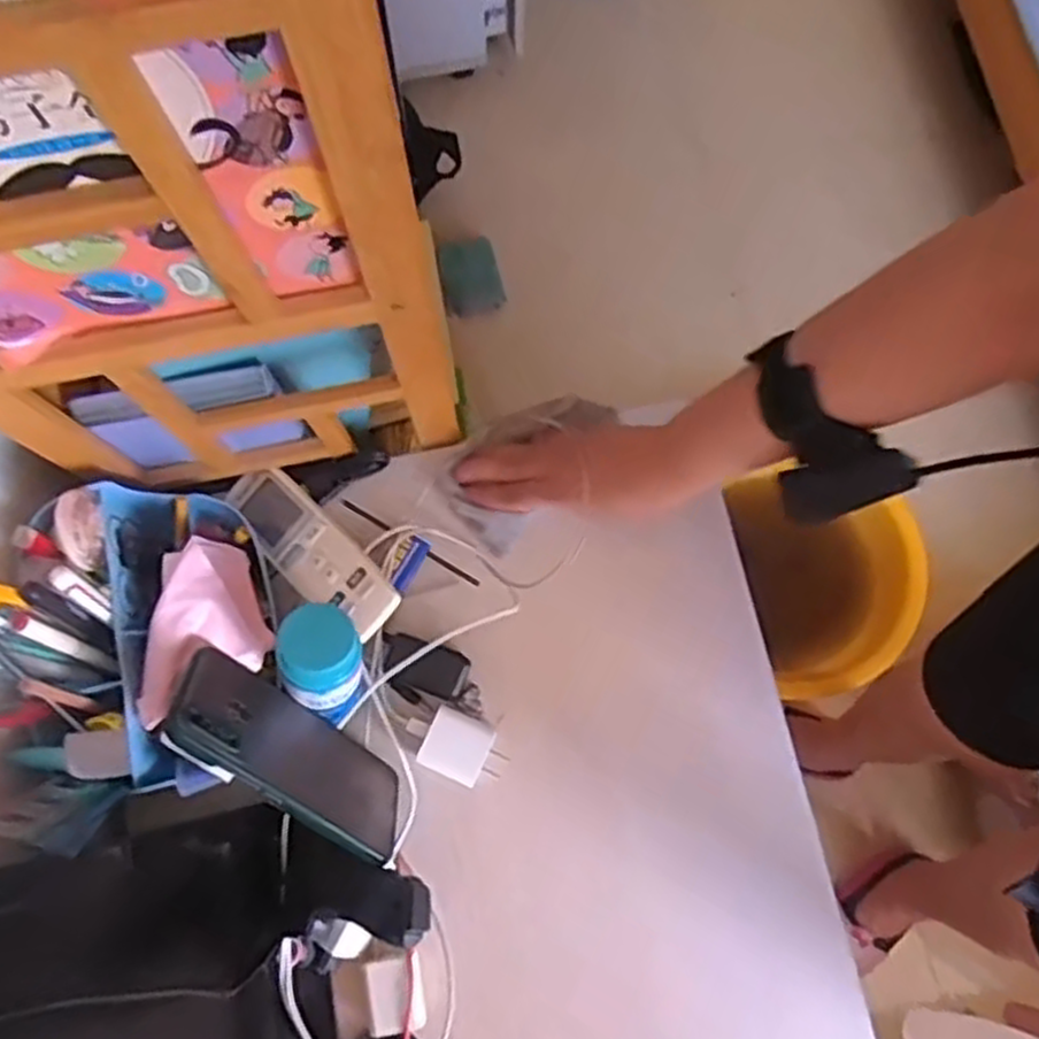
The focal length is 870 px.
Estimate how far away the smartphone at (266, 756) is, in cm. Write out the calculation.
Opposite edges: (178, 689), (397, 816)
True size across the line of sight: about 15.6 cm
Apparent size = sqrt((397 - 178)^2 + (816 - 689)^2) = 253 px
Depth = focal length * true size / apparent size = 870 * 15.6 / 253 = 53.6 cm
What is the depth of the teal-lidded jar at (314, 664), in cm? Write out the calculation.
Opposite edges: (332, 604), (333, 725)
True size across the line of sight: about 7.9 cm
Apparent size = sqrt((333 - 332)^2 + (725 - 604)^2) = 121 px
Depth = focal length * true size / apparent size = 870 * 7.9 / 121 = 56.8 cm
